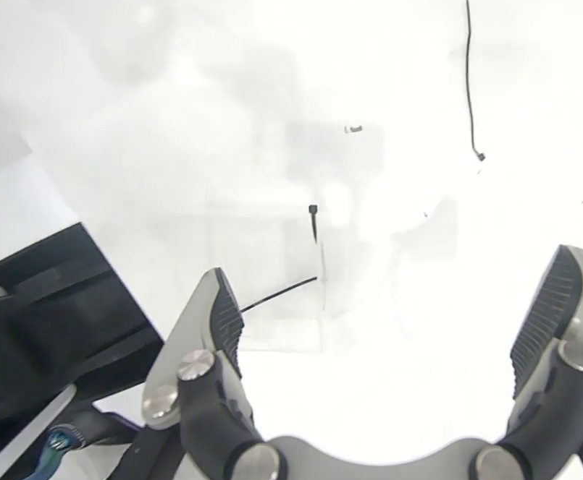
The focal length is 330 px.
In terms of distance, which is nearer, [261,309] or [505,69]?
[505,69]

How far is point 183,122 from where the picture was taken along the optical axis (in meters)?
0.251

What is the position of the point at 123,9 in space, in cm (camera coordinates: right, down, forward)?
(-9.8, -14.6, 24.4)

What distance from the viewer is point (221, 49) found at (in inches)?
9.14

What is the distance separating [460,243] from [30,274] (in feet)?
2.604

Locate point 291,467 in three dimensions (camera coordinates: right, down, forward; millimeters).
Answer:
(1, 43, 62)

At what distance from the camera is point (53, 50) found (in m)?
0.264

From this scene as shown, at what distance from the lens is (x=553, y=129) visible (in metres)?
0.177

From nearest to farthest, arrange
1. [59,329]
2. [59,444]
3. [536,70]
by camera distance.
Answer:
[536,70] < [59,329] < [59,444]

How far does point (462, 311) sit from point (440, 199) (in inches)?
3.50

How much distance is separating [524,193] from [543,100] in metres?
0.062

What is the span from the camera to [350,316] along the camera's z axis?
24.8cm

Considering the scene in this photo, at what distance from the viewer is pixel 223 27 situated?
22.9 cm

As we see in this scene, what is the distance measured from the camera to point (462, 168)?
20.1cm

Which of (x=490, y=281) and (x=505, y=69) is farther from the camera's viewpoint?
(x=490, y=281)

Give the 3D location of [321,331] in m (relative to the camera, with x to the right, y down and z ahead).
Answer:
(0.027, 0.073, 0.258)

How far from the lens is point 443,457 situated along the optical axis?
5.5cm

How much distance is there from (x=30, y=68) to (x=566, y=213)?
1.234 feet

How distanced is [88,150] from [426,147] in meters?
0.234

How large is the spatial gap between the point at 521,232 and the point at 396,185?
0.319 ft

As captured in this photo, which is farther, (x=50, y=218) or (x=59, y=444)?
(x=59, y=444)

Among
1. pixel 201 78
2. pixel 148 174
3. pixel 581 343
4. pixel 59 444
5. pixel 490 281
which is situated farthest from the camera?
pixel 59 444

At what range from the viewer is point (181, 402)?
81mm
